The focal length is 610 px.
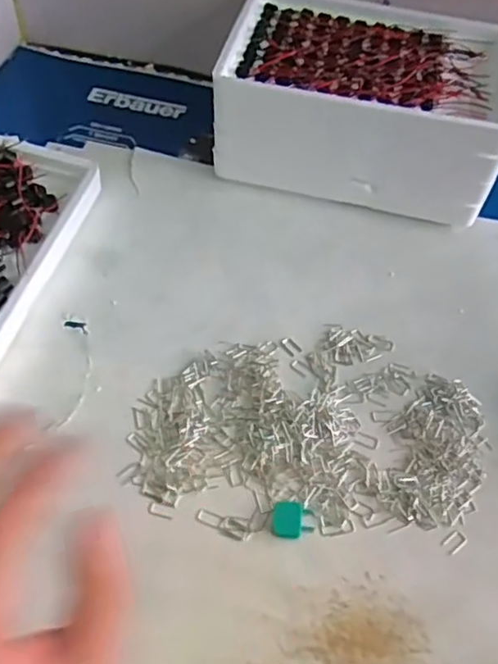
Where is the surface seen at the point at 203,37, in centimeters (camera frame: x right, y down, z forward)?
(-4.6, -29.7, 62.7)

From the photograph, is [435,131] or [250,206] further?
[250,206]

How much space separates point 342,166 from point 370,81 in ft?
0.223

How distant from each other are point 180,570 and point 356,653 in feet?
0.365

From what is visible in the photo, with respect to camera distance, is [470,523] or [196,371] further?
[196,371]

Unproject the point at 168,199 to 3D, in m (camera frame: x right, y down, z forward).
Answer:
(-0.070, -0.115, 0.535)

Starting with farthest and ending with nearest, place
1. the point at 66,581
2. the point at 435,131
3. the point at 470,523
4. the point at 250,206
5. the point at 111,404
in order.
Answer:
the point at 250,206, the point at 435,131, the point at 111,404, the point at 470,523, the point at 66,581

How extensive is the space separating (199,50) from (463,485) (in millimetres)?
495

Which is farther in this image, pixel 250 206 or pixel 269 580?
pixel 250 206

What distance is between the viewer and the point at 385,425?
0.422m

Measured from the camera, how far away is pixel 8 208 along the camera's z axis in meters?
0.483

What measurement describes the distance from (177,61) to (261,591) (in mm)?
529

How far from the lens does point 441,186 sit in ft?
1.645

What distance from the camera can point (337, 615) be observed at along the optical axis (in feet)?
1.143

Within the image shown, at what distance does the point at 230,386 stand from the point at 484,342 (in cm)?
20.3

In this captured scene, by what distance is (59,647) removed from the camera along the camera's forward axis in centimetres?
22.8

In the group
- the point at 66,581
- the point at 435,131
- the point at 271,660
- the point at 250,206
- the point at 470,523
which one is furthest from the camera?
the point at 250,206

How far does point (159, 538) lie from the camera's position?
36.7cm

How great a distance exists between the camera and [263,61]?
507mm

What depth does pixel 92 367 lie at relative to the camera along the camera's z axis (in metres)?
0.438

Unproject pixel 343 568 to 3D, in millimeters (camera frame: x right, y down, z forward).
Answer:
(57, 144, 364)

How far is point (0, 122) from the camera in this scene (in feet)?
1.909

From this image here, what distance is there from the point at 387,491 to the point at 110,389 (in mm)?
201
